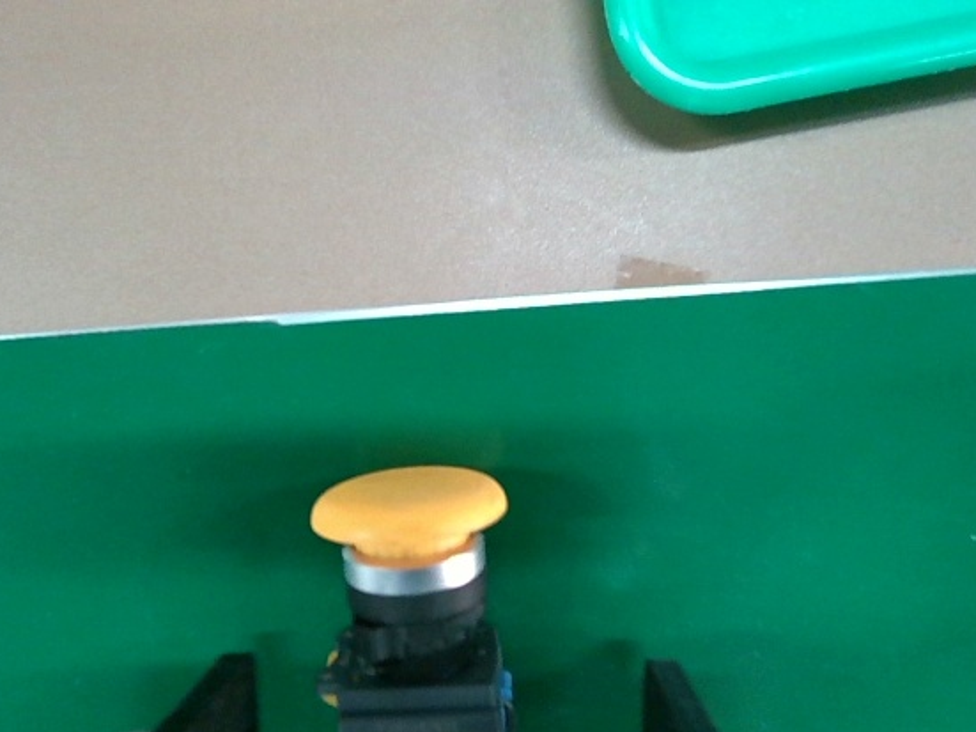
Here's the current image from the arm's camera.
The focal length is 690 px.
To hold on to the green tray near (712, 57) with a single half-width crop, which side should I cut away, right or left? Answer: left
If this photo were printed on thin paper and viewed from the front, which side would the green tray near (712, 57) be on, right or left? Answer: right
